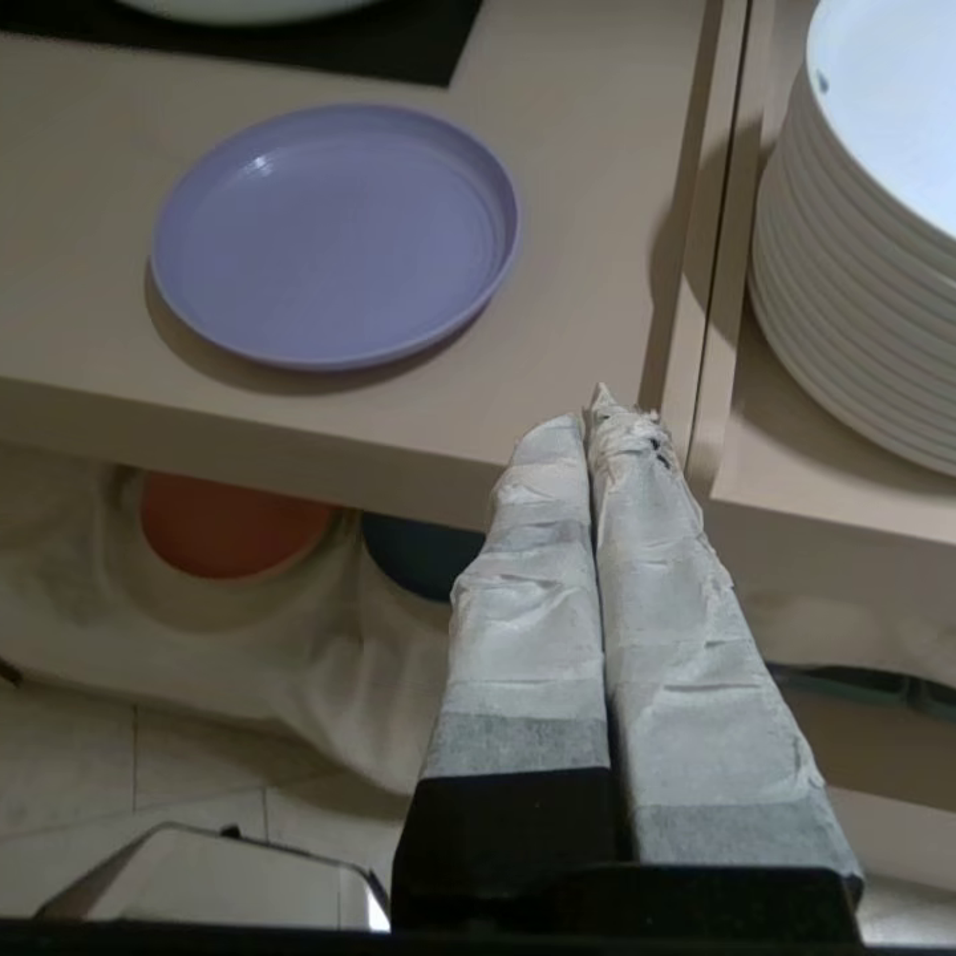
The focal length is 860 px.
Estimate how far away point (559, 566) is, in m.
0.104
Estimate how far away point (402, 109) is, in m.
0.494
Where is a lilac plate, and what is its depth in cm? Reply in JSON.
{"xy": [337, 221], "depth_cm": 47.6}
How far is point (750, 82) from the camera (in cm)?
49.9
